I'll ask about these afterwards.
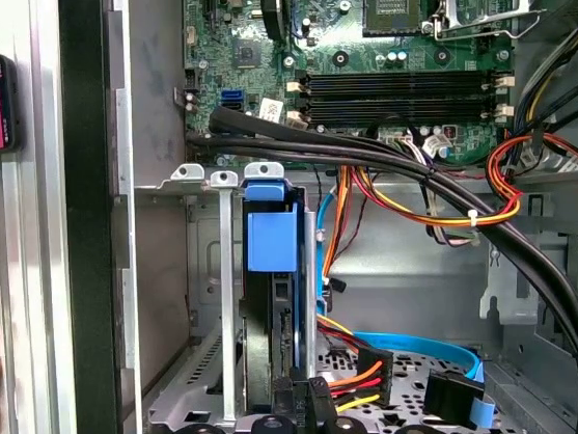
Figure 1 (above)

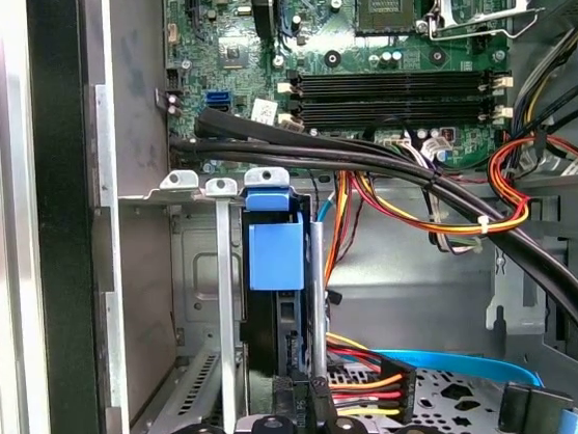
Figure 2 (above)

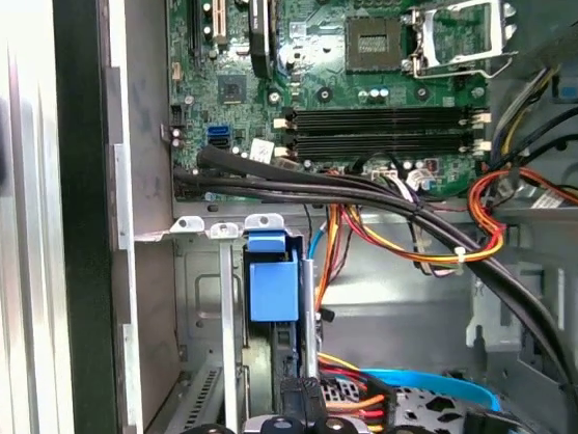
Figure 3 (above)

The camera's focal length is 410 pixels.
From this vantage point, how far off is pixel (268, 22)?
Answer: 25.4cm
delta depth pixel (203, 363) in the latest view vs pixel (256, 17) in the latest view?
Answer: 8.1cm
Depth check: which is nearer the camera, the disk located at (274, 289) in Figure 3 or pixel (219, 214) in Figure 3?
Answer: the disk located at (274, 289) in Figure 3
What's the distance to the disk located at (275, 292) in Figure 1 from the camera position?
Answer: 18.7cm
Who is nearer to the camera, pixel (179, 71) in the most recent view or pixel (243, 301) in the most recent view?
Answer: pixel (243, 301) in the most recent view
